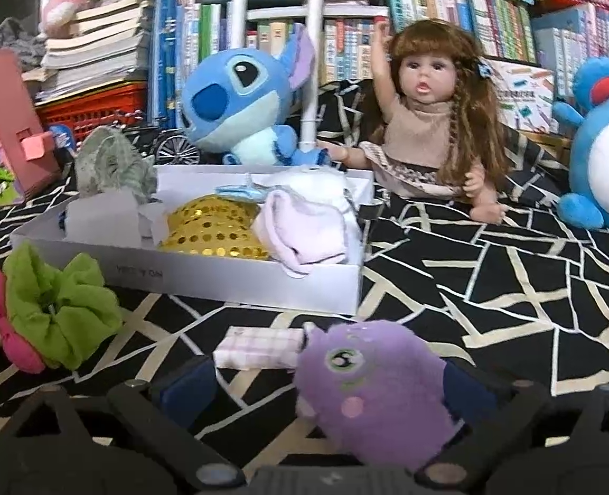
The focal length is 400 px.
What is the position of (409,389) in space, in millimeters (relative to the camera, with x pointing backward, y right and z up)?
(-143, 41, -55)

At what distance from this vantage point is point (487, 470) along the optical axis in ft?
0.190

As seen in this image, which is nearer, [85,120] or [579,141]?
[579,141]

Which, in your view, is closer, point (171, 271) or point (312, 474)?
point (312, 474)

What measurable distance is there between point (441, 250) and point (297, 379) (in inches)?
8.23

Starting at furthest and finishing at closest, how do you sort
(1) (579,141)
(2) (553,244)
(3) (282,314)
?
(1) (579,141), (2) (553,244), (3) (282,314)

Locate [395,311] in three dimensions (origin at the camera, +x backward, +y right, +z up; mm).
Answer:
(-246, 58, -41)

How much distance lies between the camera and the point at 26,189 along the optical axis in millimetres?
478

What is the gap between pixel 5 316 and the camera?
0.167m

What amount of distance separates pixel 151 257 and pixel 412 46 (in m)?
0.347

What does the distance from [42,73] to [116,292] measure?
481 mm

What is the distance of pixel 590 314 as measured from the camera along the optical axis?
0.764ft

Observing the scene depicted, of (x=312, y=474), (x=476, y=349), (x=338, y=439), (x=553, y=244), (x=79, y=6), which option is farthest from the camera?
(x=79, y=6)

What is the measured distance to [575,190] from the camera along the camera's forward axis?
40.0cm

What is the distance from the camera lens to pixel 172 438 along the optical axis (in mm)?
71

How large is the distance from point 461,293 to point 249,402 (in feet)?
0.553

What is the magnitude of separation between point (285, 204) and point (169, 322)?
0.116m

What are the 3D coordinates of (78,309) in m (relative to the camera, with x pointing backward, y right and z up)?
(-0.191, -0.125, -0.032)

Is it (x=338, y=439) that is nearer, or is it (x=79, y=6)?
(x=338, y=439)

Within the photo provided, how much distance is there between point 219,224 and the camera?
0.932ft

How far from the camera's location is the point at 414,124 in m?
0.438

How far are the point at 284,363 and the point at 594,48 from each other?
628 millimetres

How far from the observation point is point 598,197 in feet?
1.184
